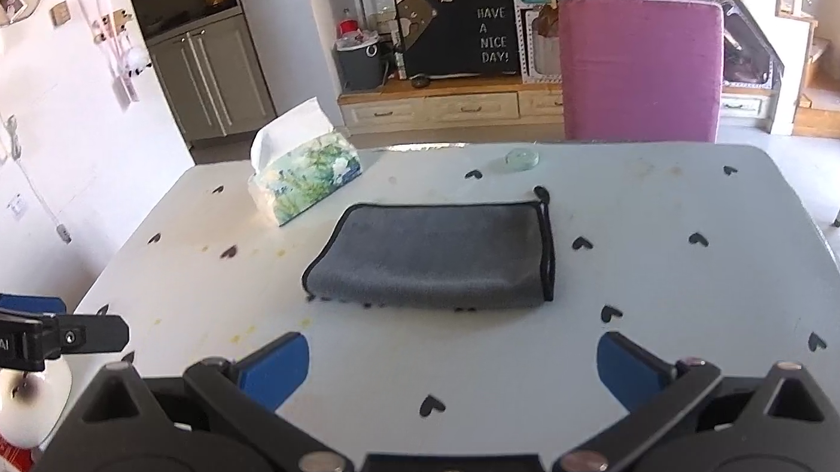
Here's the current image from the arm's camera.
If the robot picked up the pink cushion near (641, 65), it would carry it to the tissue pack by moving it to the left in the frame.
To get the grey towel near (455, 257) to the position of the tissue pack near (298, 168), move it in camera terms 24 cm left, 13 cm up and 11 cm forward.
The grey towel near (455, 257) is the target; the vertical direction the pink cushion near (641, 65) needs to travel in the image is down.
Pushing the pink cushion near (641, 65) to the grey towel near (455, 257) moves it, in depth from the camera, closer
